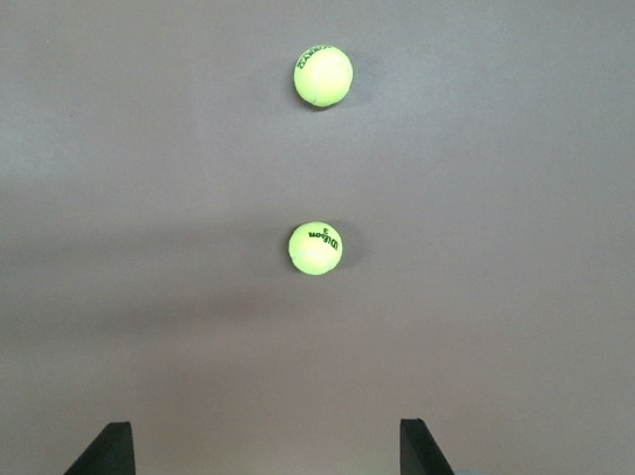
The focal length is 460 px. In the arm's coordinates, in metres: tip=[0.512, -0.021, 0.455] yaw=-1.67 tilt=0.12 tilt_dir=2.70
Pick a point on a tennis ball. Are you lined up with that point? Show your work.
Tennis ball: pixel (323, 73)
Where the gripper would land: (298, 235)
Offset right in the image ~ 0.032 m
Offset up in the image ~ 0.186 m
Image right, in the arm's axes = (cos(yaw), sin(yaw)) = (cos(-1.67), sin(-1.67)) = (-0.099, -0.995)
Image up, in the arm's axes = (-sin(yaw), cos(yaw)) = (0.995, -0.099)
Move = offset right * image right + offset up * image up = 0.032 * (-0.099, -0.995) + 0.186 * (0.995, -0.099) = (0.182, -0.050) m
Target = tip + move = (0.512, -0.021) + (0.182, -0.050) = (0.694, -0.071) m
Distance to move = sqrt(0.182**2 + (-0.050)**2) = 0.189 m
Lined up (within 0.02 m)? 0.189 >= 0.02, so no
